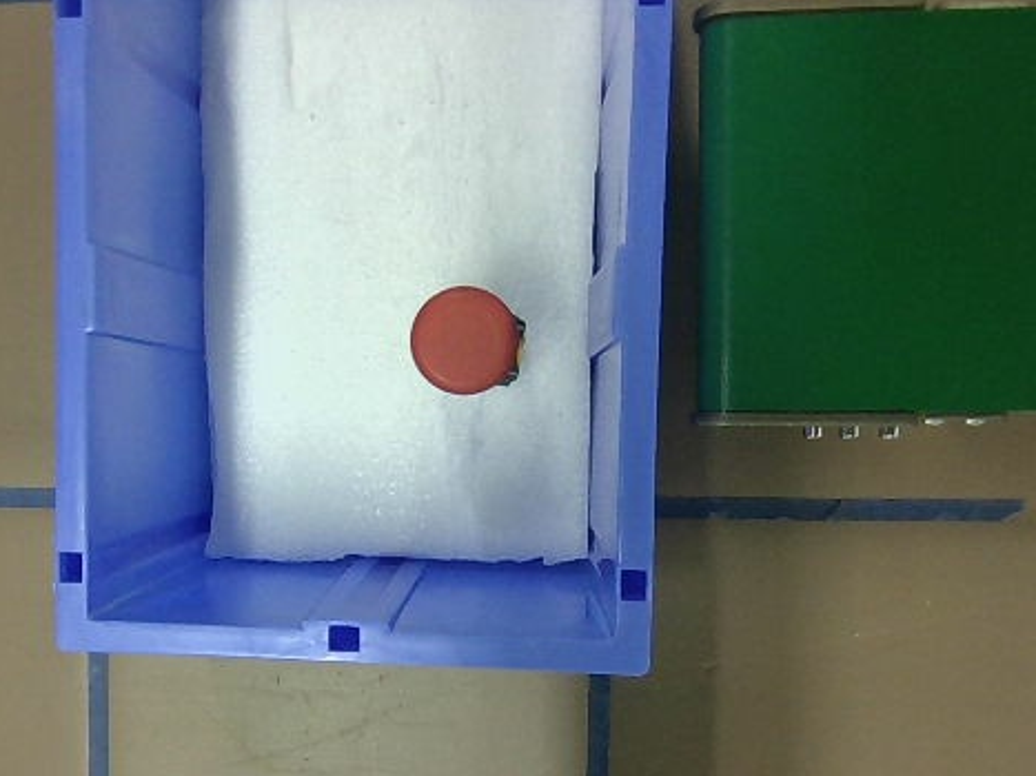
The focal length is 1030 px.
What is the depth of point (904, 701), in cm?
46.2
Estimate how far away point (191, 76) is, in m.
0.438
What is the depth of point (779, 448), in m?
0.460
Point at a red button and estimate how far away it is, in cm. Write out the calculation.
Position in the image: (466, 335)
Endpoints: (411, 340), (520, 340)
Apparent size = 520 - 411 = 109 px
Actual size ≈ 3.8 cm
Depth = focal length * actual size / apparent size = 1030 * 3.8 / 109 = 35.9 cm
